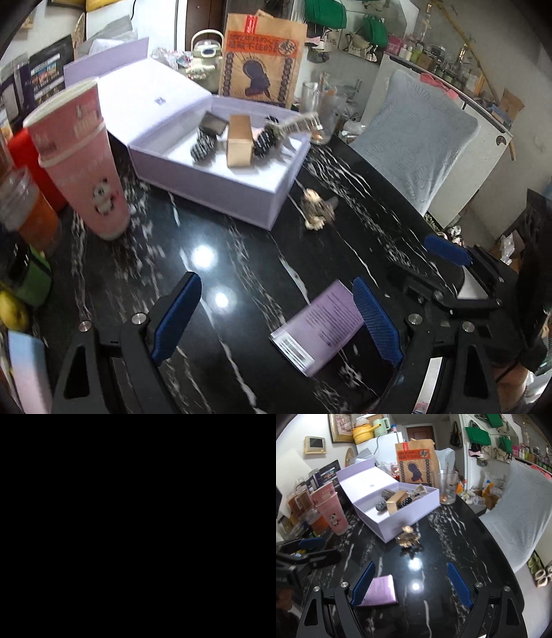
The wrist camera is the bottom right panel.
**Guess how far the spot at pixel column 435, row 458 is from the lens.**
approximately 35.8 centimetres

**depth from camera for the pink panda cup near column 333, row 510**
approximately 26.0 centimetres

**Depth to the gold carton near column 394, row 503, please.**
approximately 31.5 centimetres

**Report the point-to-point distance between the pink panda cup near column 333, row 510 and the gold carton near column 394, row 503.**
approximately 19.5 centimetres

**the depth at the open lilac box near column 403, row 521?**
approximately 27.0 centimetres

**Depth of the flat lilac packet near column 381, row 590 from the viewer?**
approximately 14.6 centimetres

